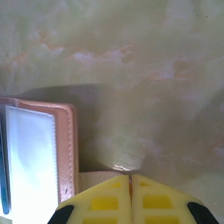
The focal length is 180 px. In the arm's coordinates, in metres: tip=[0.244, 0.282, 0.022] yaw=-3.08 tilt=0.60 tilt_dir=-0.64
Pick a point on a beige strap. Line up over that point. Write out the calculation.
Beige strap: pixel (95, 179)
Where the gripper would land: (137, 176)
Gap right in the picture ≈ -0.025 m
Gap up in the picture ≈ -0.003 m
Picture right, in the arm's axes = (cos(yaw), sin(yaw)) = (cos(-3.08), sin(-3.08)) = (-0.998, -0.062)
Picture up, in the arm's axes = (-sin(yaw), cos(yaw)) = (0.062, -0.998)
Move = gap right × picture right + gap up × picture up = -0.025 × (-0.998, -0.062) + (-0.003) × (0.062, -0.998) = (0.025, 0.005) m
Goal = tip + move = (0.244, 0.282) + (0.025, 0.005) = (0.269, 0.287) m
Length of the move = √(0.025² + 0.005²) = 0.025 m
Lined up already (within 0.02 m)? 0.025 ≥ 0.02, so no
